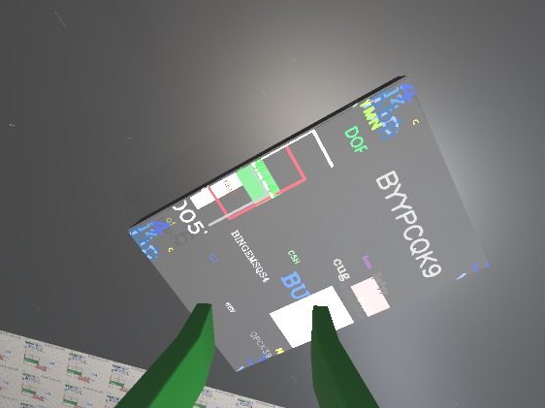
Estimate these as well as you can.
**Question:** Which way, and how far, should the hand shift sideways to be centered on the book (centimeters)? Answer in a sentence.
**Answer:** The lateral offset of the book from the gripper fingertips is 2.6cm to the right.

**Question:** Which way, and how far, should the hand shift sideways to be centered on the point at column 115, row 293 (centimeters)? Answer in a sentence.
**Answer:** The lateral offset of the point at column 115, row 293 from the gripper fingertips is 11.3cm to the left.

**Question:** Does the TCP fall short of the point at column 115, row 293 after 21cm along its heading? Answer yes or no.
**Answer:** no

**Question:** Give the up/down error between the gripper's forward axis and the book, measured in the wrist camera view. (in centimeters) Answer in a sentence.
**Answer:** In the end effector frame, the vertical misalignment between the approach axis and the book is 1.2cm up.

**Question:** What is the forward (approach-axis) distance from the jaw tips to the book (centimeters)? Answer in a sentence.
**Answer:** The along-axis distance from the fingertips to the book works out to 6.5cm.

